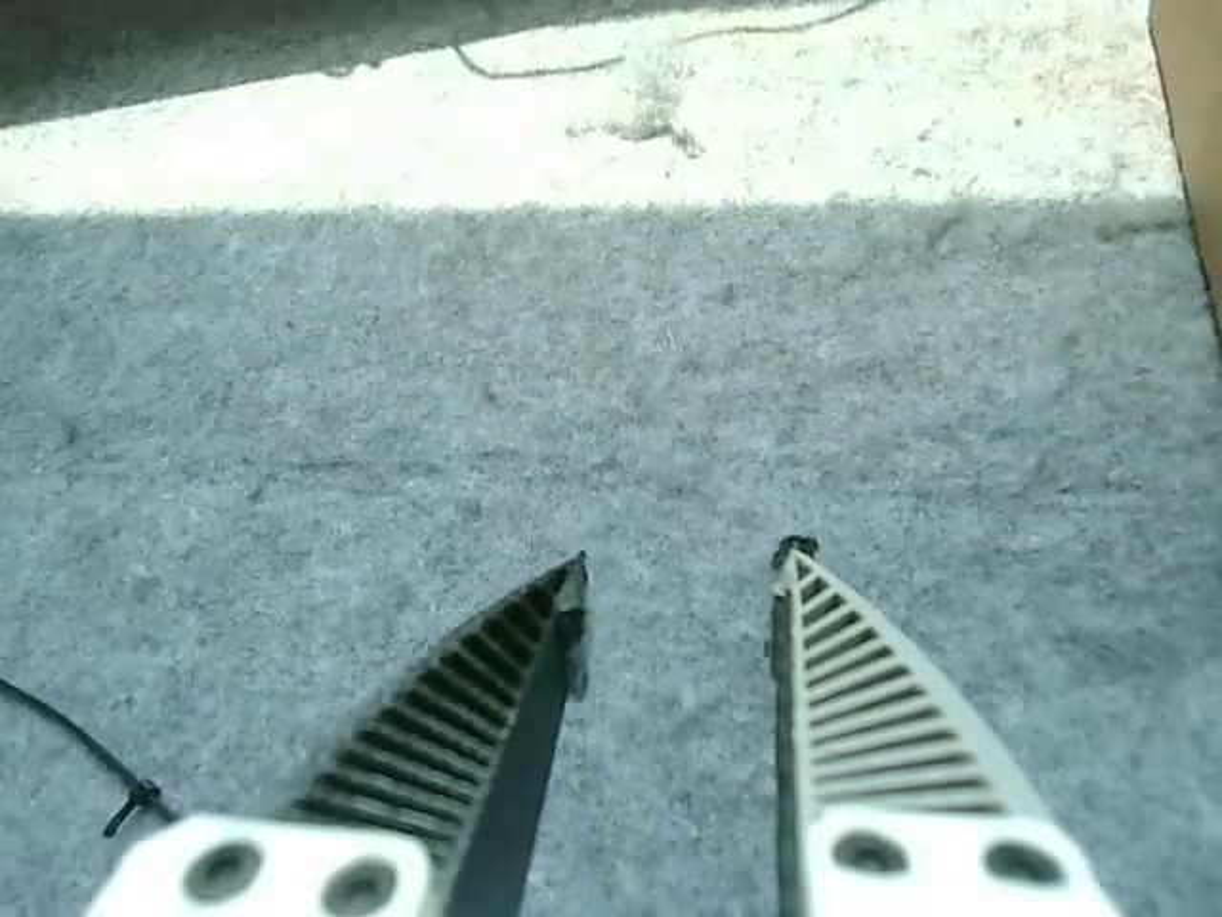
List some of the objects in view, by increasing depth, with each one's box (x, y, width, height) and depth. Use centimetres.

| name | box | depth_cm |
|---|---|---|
| thin black cable | [0, 678, 179, 161] | 19.9 |
| cardboard box | [1151, 0, 71, 331] | 22.0 |

